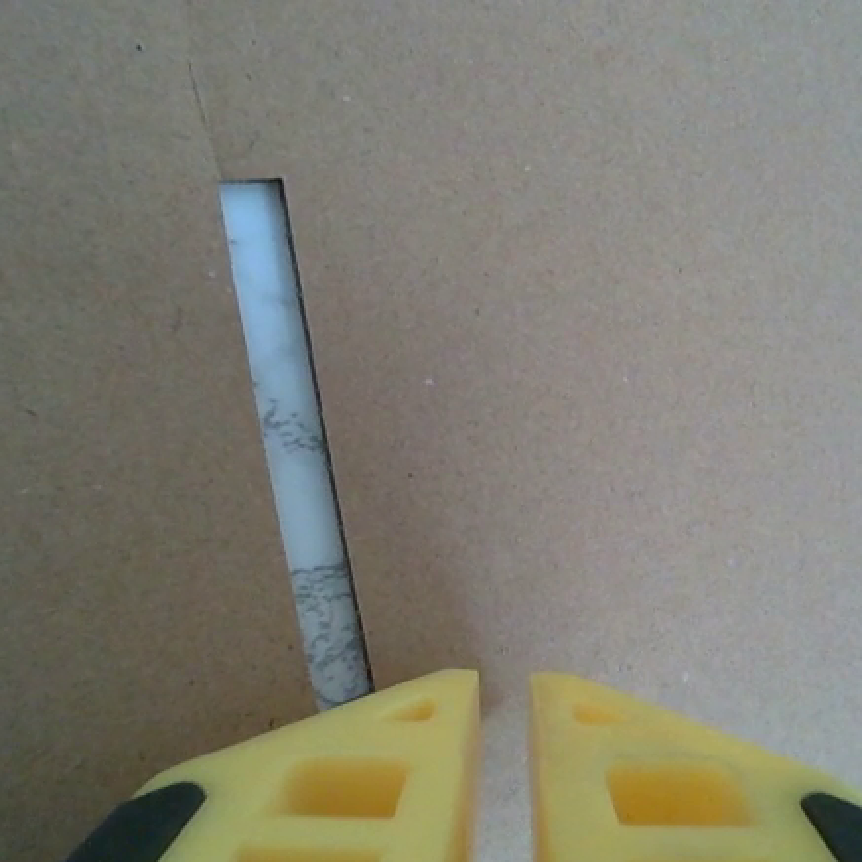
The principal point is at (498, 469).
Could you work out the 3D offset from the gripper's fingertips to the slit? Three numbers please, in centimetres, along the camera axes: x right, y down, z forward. (-2.3, -3.1, -1.0)
